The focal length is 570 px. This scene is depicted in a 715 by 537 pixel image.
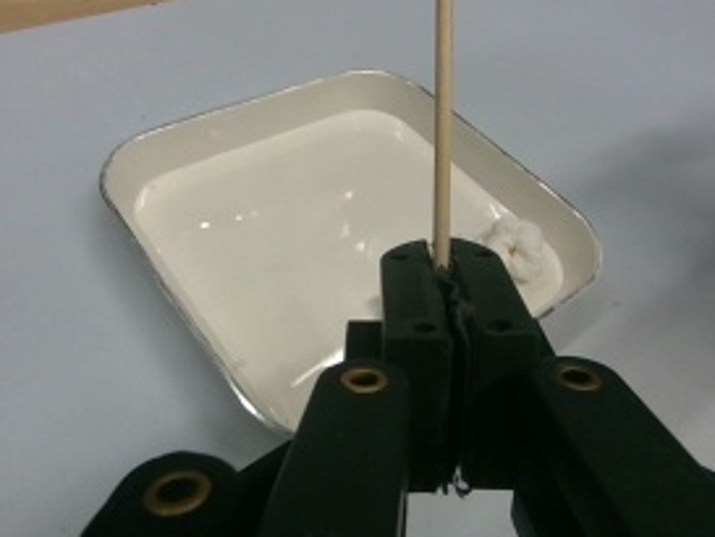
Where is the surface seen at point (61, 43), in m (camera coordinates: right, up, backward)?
(-0.149, 0.114, -0.293)

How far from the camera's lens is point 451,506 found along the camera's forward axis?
0.542 feet

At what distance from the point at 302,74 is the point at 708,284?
21.8 cm

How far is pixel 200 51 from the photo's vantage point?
0.302 metres

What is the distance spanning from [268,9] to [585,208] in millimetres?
217

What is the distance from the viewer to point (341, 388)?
0.071 meters

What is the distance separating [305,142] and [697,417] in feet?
0.632

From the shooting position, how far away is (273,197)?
0.777 ft

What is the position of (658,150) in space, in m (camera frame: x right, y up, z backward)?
(0.160, 0.062, -0.294)

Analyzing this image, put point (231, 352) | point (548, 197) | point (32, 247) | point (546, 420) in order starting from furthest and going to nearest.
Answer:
point (548, 197), point (32, 247), point (231, 352), point (546, 420)

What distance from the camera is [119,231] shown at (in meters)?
0.218

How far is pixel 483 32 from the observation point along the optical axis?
35.1 cm

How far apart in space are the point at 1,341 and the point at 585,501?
7.35 inches

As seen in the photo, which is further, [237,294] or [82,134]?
[82,134]

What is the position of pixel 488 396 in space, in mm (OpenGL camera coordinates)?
(18, -18, -77)

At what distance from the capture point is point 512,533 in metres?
0.162

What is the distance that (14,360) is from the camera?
0.181m

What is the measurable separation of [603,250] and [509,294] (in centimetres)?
17.6

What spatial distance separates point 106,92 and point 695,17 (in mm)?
409

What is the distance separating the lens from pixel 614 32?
376 mm

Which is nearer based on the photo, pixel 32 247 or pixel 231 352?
pixel 231 352

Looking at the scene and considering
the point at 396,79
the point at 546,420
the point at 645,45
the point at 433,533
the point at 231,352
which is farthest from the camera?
the point at 645,45

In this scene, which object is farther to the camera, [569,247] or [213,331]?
[569,247]
